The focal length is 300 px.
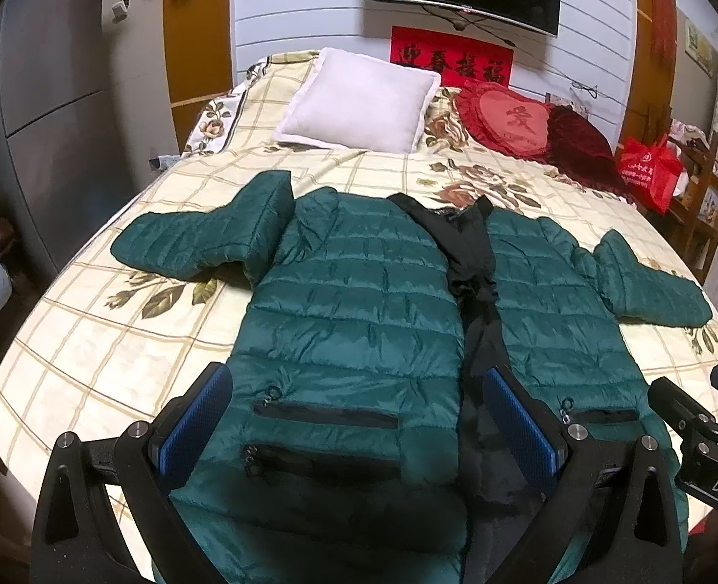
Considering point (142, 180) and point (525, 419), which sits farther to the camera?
point (142, 180)

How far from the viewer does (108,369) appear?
0.807 feet

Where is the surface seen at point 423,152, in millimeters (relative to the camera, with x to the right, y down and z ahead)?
(201, -427, 844)

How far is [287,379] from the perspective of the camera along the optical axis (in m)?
0.238

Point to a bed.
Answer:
(92, 348)

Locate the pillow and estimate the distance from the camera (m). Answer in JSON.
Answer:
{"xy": [361, 101], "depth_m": 0.713}

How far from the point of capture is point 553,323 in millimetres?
288

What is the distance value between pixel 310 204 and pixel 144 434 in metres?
0.399

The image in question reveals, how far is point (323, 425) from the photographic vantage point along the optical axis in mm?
209

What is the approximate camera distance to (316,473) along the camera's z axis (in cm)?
17.9

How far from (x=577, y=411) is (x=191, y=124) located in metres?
1.547

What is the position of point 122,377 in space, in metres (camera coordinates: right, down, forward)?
(-0.256, 0.094, 0.244)

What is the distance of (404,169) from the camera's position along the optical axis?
2.091 feet

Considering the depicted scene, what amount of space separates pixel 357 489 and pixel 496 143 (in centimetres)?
115.4

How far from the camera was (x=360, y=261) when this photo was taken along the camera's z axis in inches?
13.64

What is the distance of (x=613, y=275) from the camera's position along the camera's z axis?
0.309m

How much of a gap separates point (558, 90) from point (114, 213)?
2.109 meters

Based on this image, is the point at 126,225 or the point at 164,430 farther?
the point at 126,225

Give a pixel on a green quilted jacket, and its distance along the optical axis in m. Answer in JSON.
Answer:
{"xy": [361, 309], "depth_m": 0.288}

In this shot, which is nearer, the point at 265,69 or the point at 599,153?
the point at 265,69
